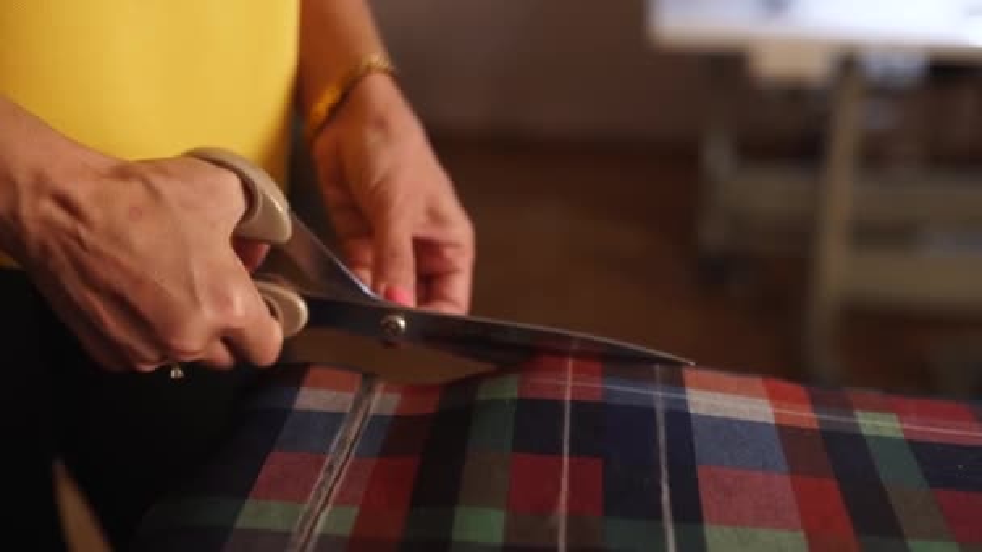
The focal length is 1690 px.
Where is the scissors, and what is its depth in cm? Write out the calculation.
Location: (372, 317)
Edges: (188, 152), (687, 360)
Size in pixels = √((687 - 188)² + (360 - 152)²) = 541 px
Real size ≈ 22.8 cm
Depth = focal length × real size / size in pixels = 1690 × 22.8 / 541 = 71.2 cm
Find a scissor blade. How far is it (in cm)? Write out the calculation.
Location: (470, 336)
Edges: (312, 317), (690, 362)
Size in pixels = √((690 - 312)² + (362 - 317)²) = 381 px
Real size ≈ 16.0 cm
Depth = focal length × real size / size in pixels = 1690 × 16.0 / 381 = 71.0 cm
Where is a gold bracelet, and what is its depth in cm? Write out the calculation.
Location: (343, 91)
Edges: (306, 133), (383, 55)
Size in pixels = √((383 - 306)² + (133 - 55)²) = 110 px
Real size ≈ 5.2 cm
Depth = focal length × real size / size in pixels = 1690 × 5.2 / 110 = 79.9 cm
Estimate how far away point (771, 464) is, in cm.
65.3
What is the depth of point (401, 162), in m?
0.776
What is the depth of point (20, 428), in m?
0.798
